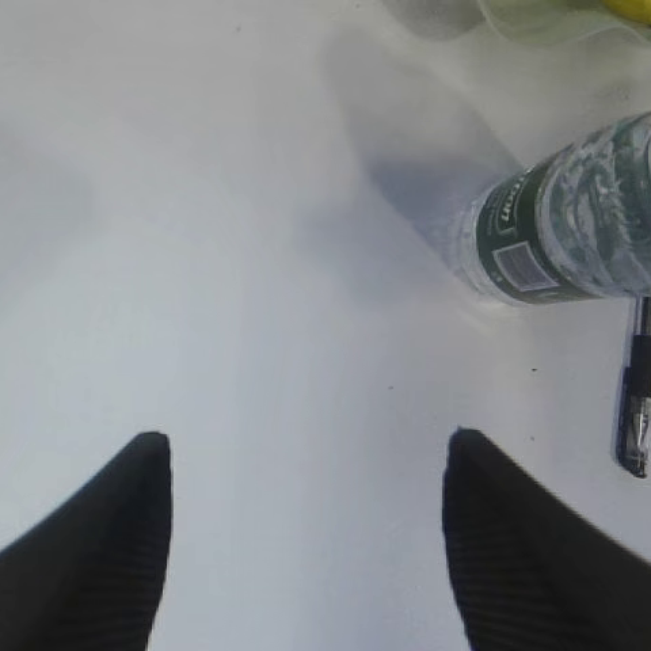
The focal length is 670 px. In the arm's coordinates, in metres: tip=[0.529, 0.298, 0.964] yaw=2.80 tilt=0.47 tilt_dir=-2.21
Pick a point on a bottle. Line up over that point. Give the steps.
Bottle: at (623, 216)
Where the gripper would land: (241, 407)
Error right in the picture: about 0.108 m
Error up in the picture: about 0.067 m
Picture right, in the arm's axes = (cos(yaw), sin(yaw)) = (cos(2.80), sin(2.80)) = (-0.942, 0.335)
Picture up, in the arm's axes = (-sin(yaw), cos(yaw)) = (-0.335, -0.942)
Move = error right * picture right + error up * picture up = 0.108 * (-0.942, 0.335) + 0.067 * (-0.335, -0.942) = (-0.124, -0.027) m
New position = tip + move = (0.529, 0.298) + (-0.124, -0.027) = (0.405, 0.271) m
Length of the move = sqrt((-0.124)^2 + (-0.027)^2) = 0.127 m
Lined up already (within 0.02 m)? 0.127 >= 0.02, so no
